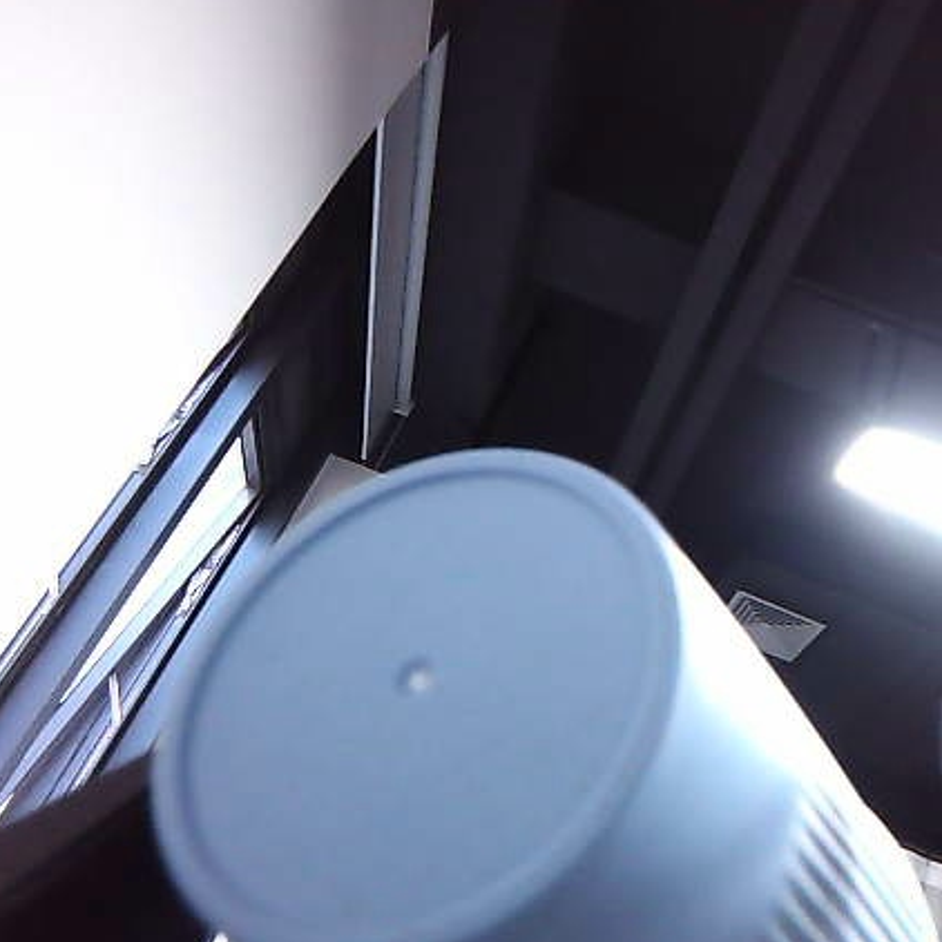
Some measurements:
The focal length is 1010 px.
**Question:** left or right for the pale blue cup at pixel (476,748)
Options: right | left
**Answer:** left

